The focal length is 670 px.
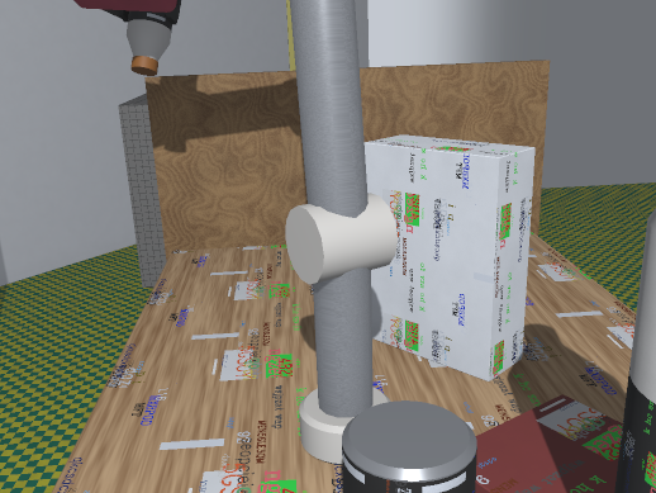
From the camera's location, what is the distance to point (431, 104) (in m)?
1.019

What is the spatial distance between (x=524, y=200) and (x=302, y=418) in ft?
0.927

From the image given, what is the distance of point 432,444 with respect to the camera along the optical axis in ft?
1.164

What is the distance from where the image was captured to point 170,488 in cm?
49.8

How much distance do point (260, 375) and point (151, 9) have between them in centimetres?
40.2

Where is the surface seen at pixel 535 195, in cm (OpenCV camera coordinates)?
(33.3, -8.1, 107.5)

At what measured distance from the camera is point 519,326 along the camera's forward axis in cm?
65.6

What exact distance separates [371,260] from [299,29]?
16.7cm

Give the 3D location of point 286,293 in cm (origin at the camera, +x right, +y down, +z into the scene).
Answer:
(-5.4, 6.1, 86.8)

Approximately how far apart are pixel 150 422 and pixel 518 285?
0.363 meters

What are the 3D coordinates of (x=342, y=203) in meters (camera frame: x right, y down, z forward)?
(0.010, -0.030, 0.469)

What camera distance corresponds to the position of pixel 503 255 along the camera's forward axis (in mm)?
604

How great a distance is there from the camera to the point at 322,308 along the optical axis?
49.7cm

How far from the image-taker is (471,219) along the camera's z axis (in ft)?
1.973

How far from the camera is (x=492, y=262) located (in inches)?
23.51

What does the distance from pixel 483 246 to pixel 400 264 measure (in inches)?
3.98

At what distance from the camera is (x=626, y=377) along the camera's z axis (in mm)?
633
